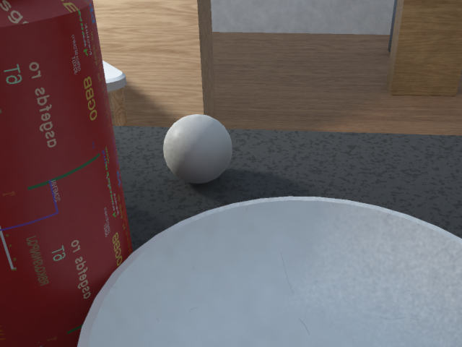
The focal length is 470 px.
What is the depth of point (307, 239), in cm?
19.0
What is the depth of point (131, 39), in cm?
127.6
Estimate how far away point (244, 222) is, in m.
0.190
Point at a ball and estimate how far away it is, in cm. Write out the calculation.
Position in the image: (197, 148)
Edges: (197, 114), (197, 183)
Size in pixels = 183 - 114 = 69 px
Real size: about 3.6 cm
Distance from the camera = focal length * real size / size in pixels = 470 * 3.6 / 69 = 24.5 cm
